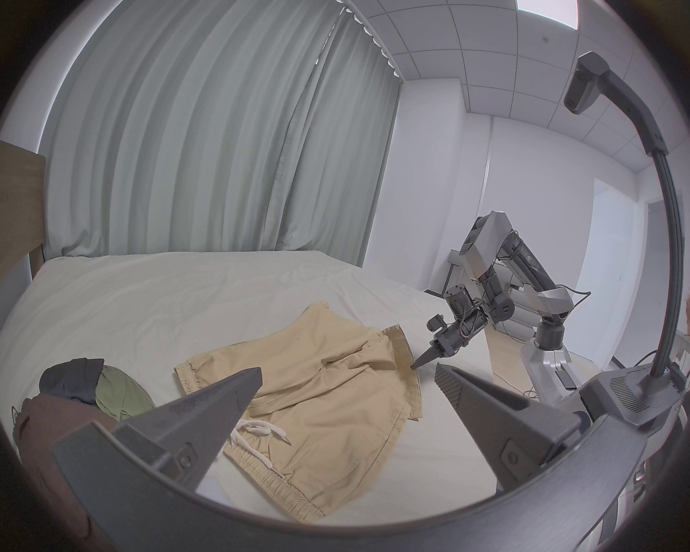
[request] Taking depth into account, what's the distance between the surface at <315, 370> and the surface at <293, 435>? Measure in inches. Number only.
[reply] 4.6
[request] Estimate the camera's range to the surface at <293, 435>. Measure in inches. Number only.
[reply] 8.5
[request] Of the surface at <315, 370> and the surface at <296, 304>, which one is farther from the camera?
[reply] surface at <296, 304>
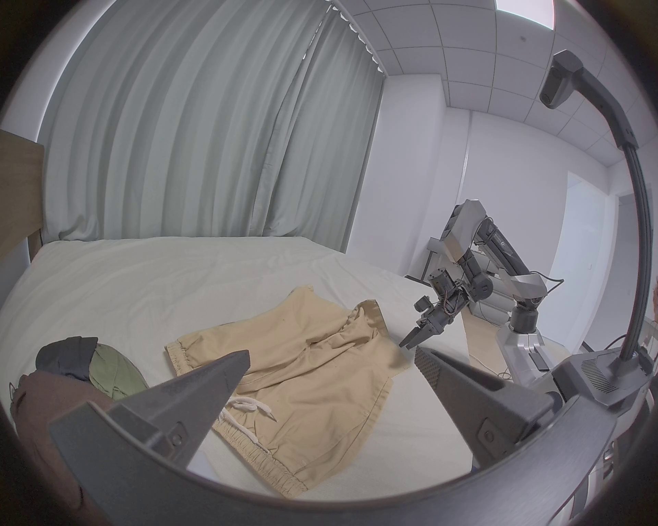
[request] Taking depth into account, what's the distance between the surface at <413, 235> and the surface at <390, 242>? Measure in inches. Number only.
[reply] 13.0
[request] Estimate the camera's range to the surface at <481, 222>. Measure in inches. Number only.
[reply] 12.7
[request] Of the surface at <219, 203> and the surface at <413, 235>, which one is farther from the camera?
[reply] surface at <413, 235>
